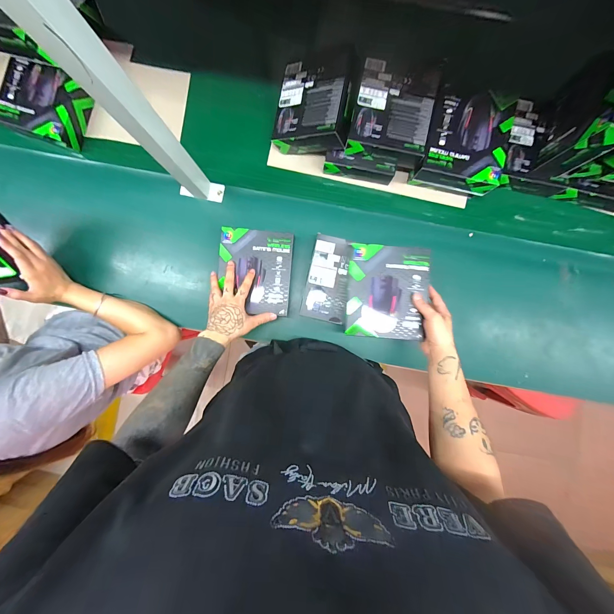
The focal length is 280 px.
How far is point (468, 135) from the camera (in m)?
0.541
